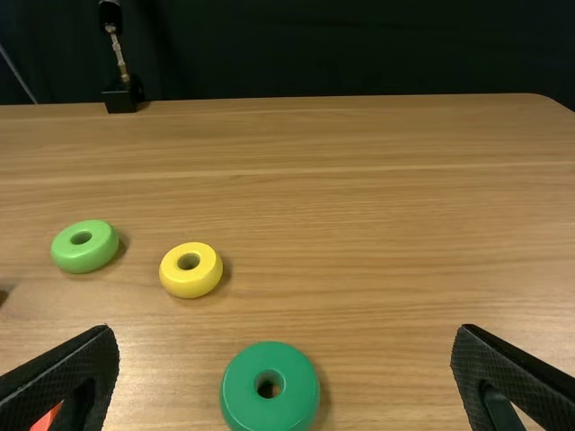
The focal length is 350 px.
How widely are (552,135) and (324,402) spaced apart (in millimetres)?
493

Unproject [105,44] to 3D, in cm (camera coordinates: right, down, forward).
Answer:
(-30.9, -30.3, 60.5)

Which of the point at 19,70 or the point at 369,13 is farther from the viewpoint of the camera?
the point at 19,70

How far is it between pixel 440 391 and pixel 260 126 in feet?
1.308

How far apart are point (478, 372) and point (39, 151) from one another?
543mm

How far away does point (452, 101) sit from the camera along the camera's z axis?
22.50 inches

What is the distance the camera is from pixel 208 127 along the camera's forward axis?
505mm

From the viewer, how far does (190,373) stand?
22.6 centimetres

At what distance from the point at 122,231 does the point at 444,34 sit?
0.611 m

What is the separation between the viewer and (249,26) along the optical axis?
607 millimetres

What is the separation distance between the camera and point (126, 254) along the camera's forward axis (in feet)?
1.018

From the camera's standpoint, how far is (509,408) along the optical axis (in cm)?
7.9

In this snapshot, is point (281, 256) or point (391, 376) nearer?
point (391, 376)

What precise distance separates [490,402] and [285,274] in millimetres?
214

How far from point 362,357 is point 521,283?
6.00 inches

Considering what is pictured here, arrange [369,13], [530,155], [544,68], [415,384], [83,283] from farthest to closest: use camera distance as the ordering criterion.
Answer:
[544,68]
[369,13]
[530,155]
[83,283]
[415,384]

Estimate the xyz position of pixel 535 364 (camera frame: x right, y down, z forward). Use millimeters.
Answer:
(50, 29, 67)

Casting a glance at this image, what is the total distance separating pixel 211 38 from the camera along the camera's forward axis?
620 mm

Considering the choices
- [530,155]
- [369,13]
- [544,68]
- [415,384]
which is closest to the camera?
[415,384]

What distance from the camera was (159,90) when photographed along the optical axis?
680mm

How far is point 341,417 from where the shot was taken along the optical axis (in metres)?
0.204

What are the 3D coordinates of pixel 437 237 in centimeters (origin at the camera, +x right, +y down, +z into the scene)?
(14.4, 1.9, 32.1)

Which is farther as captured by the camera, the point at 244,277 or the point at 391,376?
the point at 244,277
